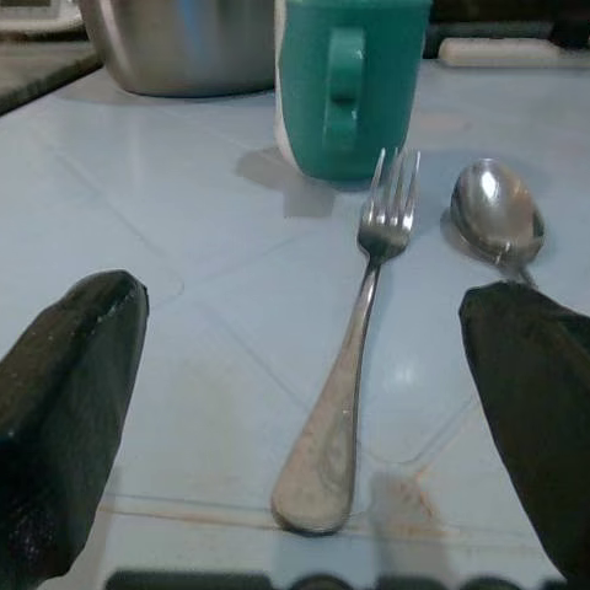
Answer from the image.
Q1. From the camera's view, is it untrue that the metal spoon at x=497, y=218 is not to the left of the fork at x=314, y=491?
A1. No.

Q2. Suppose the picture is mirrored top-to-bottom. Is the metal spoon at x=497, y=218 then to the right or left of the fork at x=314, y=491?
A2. Right.

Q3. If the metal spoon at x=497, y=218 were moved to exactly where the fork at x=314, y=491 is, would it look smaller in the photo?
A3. No.

